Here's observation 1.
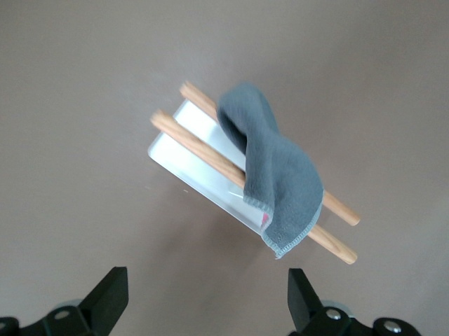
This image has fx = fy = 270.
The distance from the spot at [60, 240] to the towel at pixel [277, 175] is 29.1 cm.
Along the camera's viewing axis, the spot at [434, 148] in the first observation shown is 43.6 cm out.
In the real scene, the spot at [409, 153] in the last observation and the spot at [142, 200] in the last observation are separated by 41.1 cm, point to point.
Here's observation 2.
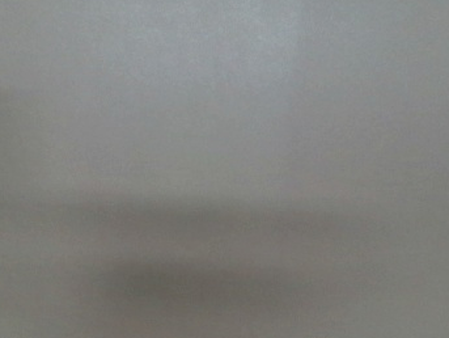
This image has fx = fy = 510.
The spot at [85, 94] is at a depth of 53.6 cm.
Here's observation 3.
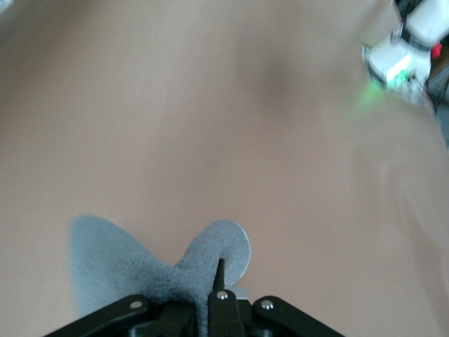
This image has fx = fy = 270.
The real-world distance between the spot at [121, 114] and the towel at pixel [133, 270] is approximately 43.0 cm.
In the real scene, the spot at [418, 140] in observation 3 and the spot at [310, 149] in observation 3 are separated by 41.9 cm, point to point.
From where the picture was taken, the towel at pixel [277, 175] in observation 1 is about 20.6 cm away.
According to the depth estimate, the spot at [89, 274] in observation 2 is 56.4 cm from the camera.
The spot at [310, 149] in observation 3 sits 64.1 cm from the camera.
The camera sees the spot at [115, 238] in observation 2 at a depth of 56.0 cm.
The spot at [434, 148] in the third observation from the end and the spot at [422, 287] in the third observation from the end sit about 22.9 cm from each other.
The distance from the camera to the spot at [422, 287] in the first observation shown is 43.8 cm.
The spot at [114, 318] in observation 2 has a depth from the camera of 57.3 cm.
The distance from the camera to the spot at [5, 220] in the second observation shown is 55.3 cm.
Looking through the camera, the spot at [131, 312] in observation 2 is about 57.2 cm away.
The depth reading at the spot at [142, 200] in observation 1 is 35.5 cm.
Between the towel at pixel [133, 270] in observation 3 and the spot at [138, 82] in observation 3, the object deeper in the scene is the spot at [138, 82] in observation 3.
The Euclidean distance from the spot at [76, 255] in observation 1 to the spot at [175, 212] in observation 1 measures 13.4 cm.
